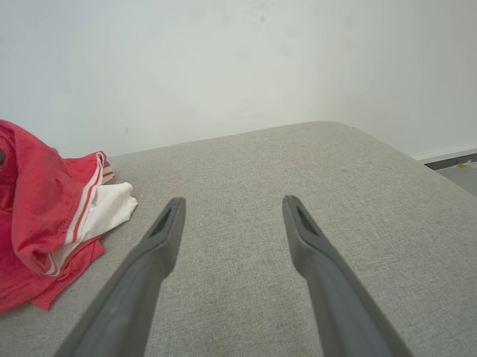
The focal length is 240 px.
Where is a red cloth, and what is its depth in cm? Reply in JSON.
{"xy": [2, 213], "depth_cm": 21.0}
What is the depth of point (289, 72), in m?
0.637
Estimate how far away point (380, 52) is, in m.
0.651
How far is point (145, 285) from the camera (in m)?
0.072
